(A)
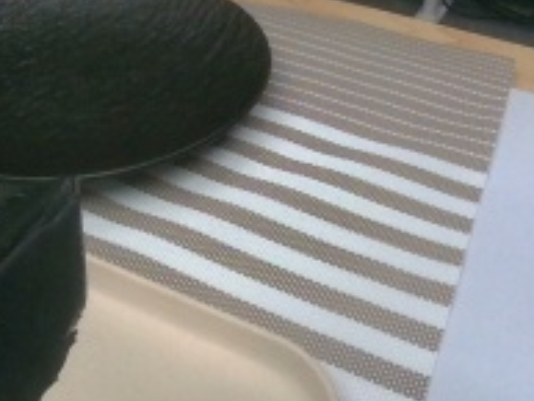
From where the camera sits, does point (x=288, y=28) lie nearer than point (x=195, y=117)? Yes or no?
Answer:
No.
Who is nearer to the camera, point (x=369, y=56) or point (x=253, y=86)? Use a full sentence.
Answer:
When point (x=369, y=56) and point (x=253, y=86) are compared by distance to the camera, the closer is point (x=253, y=86).
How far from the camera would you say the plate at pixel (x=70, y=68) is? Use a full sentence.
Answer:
The range from the camera to the plate at pixel (x=70, y=68) is 34.4 centimetres.
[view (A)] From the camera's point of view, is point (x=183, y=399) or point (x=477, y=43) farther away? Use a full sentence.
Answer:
Of point (x=477, y=43) and point (x=183, y=399), the more distant from the viewpoint is point (x=477, y=43).
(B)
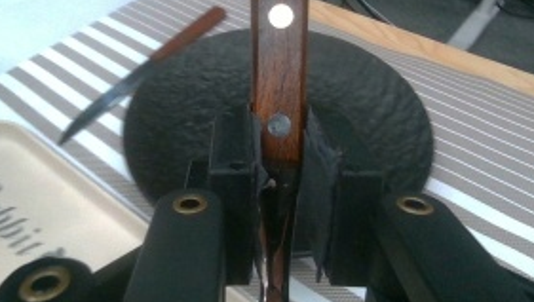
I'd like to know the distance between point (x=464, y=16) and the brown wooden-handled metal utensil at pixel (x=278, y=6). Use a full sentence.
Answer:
As the crow flies, point (x=464, y=16) to the brown wooden-handled metal utensil at pixel (x=278, y=6) is 171.6 centimetres.
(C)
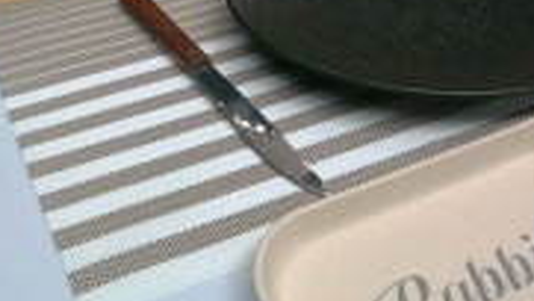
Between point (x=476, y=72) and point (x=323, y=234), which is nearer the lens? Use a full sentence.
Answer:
Between point (x=323, y=234) and point (x=476, y=72), the one closer to the camera is point (x=323, y=234).
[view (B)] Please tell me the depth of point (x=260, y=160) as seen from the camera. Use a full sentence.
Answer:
The estimated depth of point (x=260, y=160) from the camera is 8.6 centimetres.
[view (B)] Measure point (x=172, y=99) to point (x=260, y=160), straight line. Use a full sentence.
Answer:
The vector from point (x=172, y=99) to point (x=260, y=160) has a length of 23.3 centimetres.
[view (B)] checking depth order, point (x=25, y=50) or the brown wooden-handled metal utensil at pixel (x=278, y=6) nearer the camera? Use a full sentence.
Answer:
Comparing point (x=25, y=50) with the brown wooden-handled metal utensil at pixel (x=278, y=6), the nearer to the camera is the brown wooden-handled metal utensil at pixel (x=278, y=6).
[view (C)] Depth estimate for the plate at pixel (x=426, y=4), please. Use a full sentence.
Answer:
From the lens, the plate at pixel (x=426, y=4) is about 38.0 centimetres away.
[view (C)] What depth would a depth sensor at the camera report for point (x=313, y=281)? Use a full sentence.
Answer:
Point (x=313, y=281) sits 23.7 centimetres from the camera.
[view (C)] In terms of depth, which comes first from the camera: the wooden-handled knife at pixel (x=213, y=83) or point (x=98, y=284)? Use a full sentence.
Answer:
Looking at the wooden-handled knife at pixel (x=213, y=83) and point (x=98, y=284), the camera sits closer to point (x=98, y=284).
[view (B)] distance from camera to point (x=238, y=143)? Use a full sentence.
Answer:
Point (x=238, y=143) lies at roughly 7.9 centimetres from the camera.
